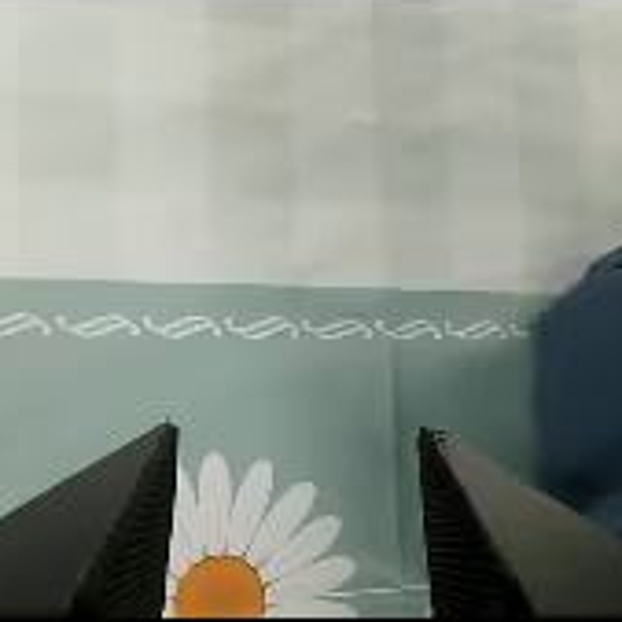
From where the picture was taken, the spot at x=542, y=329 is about 40.8 cm away.
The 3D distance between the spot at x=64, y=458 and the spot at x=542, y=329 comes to 21.8 cm.
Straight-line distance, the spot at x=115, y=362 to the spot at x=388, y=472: 12.7 cm.
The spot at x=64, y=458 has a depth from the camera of 34.3 cm.
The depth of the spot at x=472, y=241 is 41.6 cm.
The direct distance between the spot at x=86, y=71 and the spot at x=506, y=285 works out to 21.1 cm.
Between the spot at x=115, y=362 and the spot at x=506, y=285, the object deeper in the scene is the spot at x=506, y=285.
